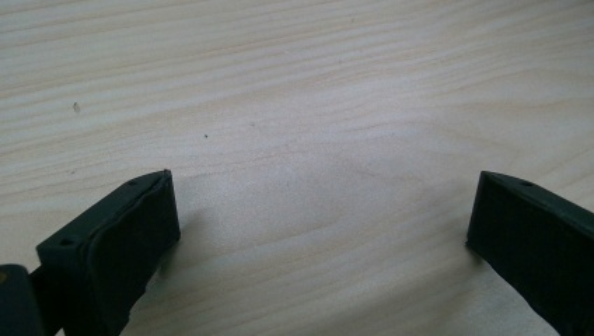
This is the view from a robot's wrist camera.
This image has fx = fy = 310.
The camera depth at point (587,161) is 11 cm.
The vector from point (587,161) to point (265,91) has a length of 12 cm.
In the real scene, point (306,237) and point (411,21) are separated by 11 cm, point to point.
The distance between the lens and point (265,91) is 12 cm.
From the viewpoint of this photo, point (223,221) is 10 cm away.
